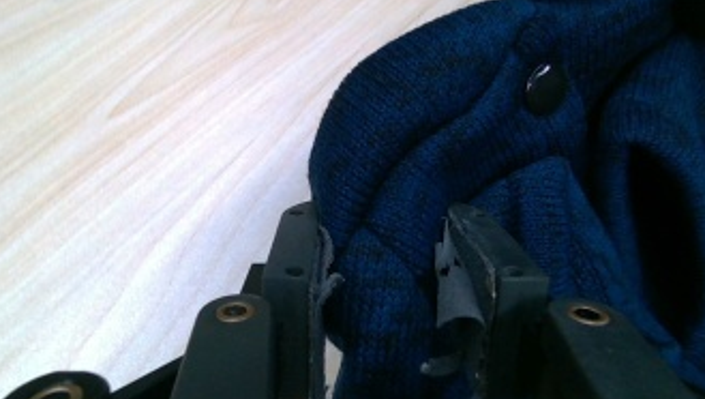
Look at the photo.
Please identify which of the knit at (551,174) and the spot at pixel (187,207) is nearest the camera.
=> The knit at (551,174).
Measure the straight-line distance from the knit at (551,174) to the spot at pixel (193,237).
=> 13.7 cm.
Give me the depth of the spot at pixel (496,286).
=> 7.3 cm.
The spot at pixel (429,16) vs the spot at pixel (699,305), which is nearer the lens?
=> The spot at pixel (699,305).
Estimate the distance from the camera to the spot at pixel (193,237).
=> 18.4 cm.
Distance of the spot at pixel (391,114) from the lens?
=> 8.6 cm.
